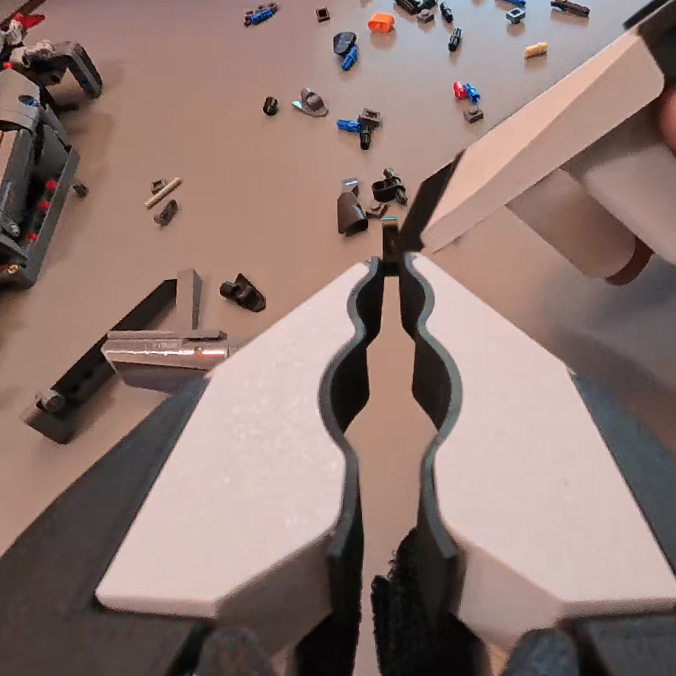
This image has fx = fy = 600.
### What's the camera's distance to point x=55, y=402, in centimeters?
approximately 24.8 cm

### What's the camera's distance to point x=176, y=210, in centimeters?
approximately 32.5 cm

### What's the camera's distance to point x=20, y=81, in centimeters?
approximately 34.7 cm

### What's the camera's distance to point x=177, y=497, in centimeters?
approximately 7.8 cm

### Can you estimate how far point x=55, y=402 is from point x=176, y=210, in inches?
approximately 4.9 in

